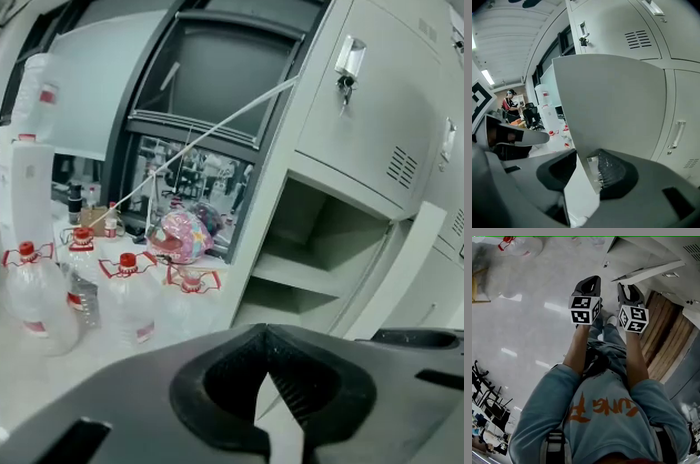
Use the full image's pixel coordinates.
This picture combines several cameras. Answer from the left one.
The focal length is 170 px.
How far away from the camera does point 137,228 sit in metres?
1.134

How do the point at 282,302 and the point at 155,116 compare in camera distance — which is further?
the point at 155,116

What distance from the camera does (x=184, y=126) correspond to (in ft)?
2.952

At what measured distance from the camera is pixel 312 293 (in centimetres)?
50.5

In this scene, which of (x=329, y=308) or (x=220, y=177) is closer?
(x=329, y=308)

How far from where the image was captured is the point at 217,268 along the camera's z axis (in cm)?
98.0

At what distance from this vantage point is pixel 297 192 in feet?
2.068

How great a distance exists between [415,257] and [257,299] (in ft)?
1.665

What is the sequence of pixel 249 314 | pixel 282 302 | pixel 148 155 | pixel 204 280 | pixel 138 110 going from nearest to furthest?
pixel 249 314 < pixel 282 302 < pixel 204 280 < pixel 138 110 < pixel 148 155

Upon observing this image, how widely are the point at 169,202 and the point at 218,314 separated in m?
1.239

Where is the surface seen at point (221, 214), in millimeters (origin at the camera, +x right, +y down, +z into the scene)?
(-84, -136, 1335)

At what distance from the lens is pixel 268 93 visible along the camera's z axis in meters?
0.546

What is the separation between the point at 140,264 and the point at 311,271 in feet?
2.110

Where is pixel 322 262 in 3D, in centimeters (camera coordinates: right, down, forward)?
(30.5, 10.4, 50.7)

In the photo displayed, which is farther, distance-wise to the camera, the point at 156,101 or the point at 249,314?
the point at 156,101

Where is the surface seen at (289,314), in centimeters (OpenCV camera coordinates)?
(19.8, 30.1, 53.6)

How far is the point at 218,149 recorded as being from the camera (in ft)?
3.043

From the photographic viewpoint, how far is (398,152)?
19.7 centimetres

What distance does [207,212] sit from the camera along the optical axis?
1330mm

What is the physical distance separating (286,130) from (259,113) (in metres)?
0.812

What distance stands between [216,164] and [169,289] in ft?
3.021

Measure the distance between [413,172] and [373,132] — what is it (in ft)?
0.401

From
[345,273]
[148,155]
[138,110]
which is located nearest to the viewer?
[345,273]
